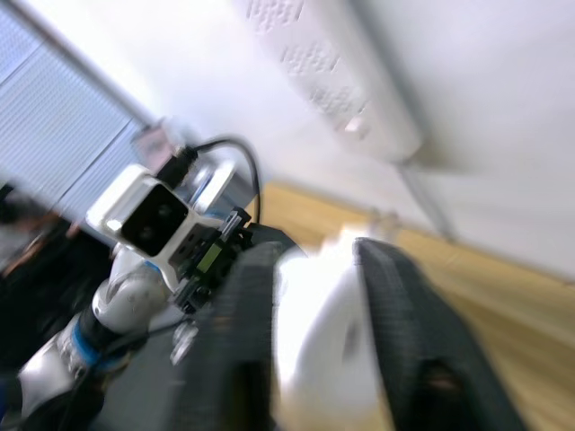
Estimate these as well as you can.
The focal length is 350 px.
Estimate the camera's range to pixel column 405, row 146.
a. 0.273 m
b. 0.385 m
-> a
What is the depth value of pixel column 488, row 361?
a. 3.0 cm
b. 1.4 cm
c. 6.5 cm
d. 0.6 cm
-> c
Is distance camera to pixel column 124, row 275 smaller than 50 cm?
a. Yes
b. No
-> a
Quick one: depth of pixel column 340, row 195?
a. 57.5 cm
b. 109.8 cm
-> a
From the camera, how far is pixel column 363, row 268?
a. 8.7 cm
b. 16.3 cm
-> a
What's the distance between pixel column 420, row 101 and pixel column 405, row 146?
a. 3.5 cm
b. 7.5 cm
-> a
